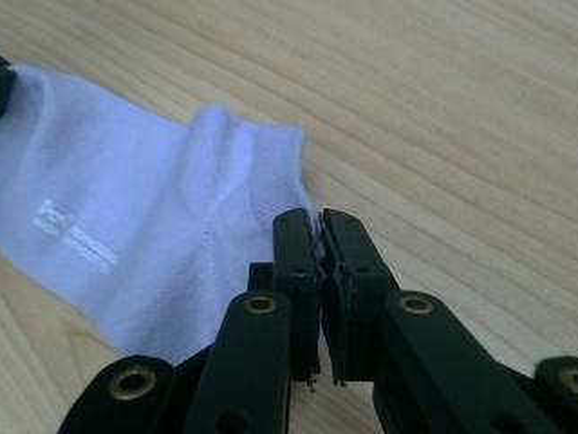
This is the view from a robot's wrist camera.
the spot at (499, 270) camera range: 12.5 centimetres
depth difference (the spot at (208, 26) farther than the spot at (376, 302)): 11.8 centimetres
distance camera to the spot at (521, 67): 16.0 centimetres
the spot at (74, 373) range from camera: 12.5 centimetres
